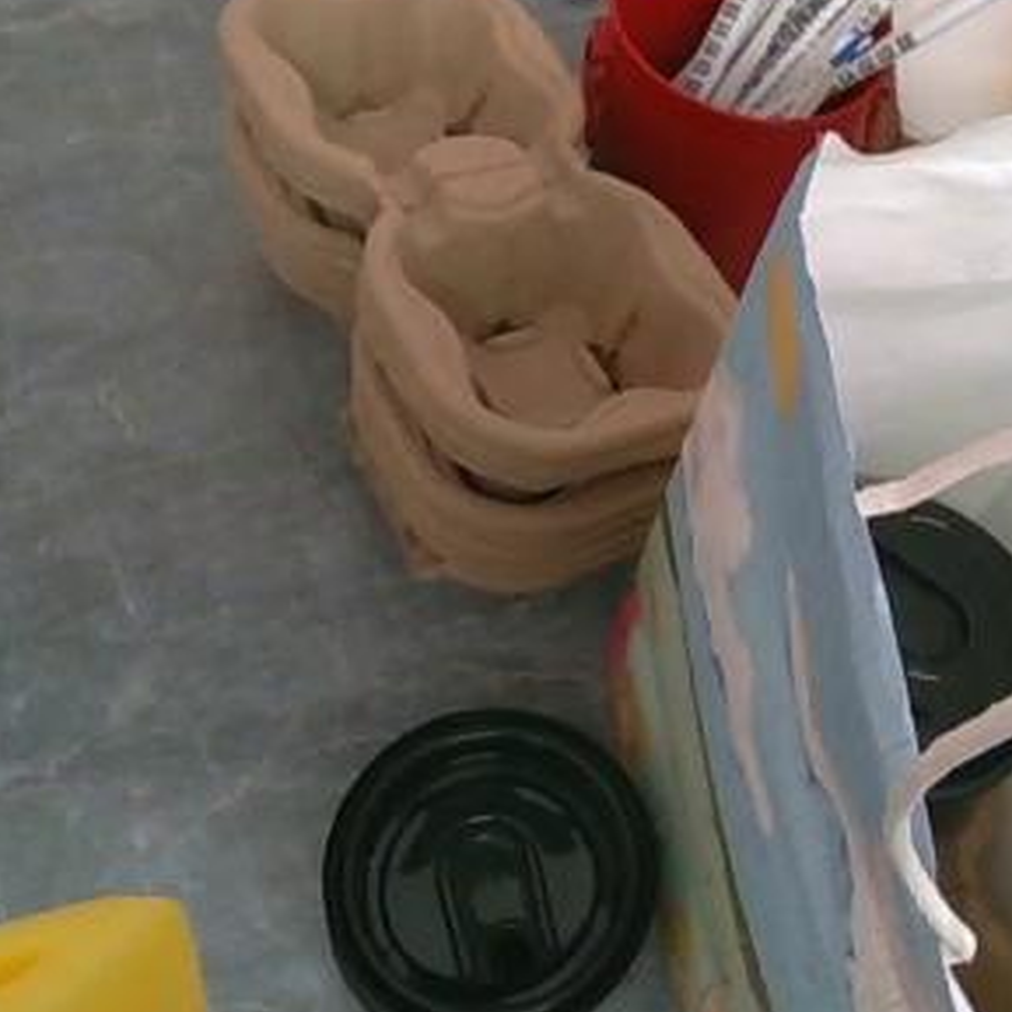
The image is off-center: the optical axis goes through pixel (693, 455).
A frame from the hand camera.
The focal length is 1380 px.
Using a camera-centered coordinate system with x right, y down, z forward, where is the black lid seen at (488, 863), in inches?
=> (-2.3, 4.5, 15.2)
